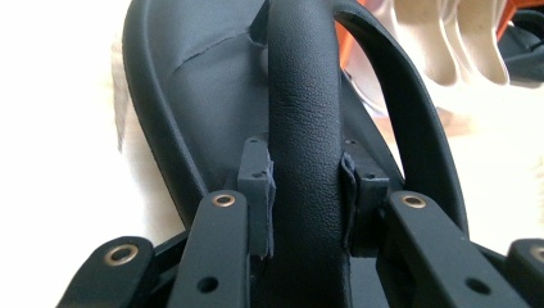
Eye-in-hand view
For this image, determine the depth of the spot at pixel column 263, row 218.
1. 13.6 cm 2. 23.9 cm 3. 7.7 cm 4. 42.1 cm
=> 3
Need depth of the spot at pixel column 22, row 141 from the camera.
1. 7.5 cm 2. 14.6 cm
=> 2
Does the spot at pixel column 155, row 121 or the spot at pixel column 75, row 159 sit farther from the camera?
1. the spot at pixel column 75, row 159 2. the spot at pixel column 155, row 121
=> 1
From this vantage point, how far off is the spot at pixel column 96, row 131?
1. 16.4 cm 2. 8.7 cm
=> 1
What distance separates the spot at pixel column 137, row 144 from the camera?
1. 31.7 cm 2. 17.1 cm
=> 2
